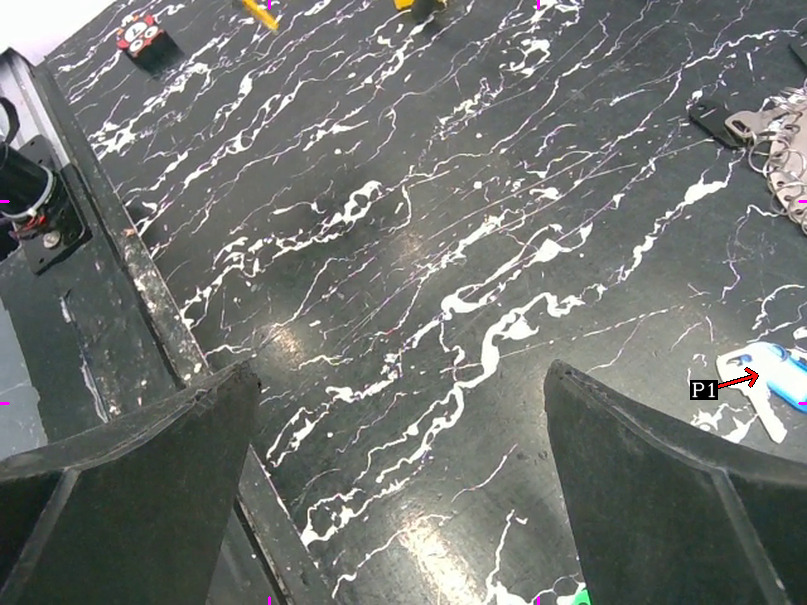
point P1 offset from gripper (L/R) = 20 cm right
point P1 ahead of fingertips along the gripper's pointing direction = 7 cm
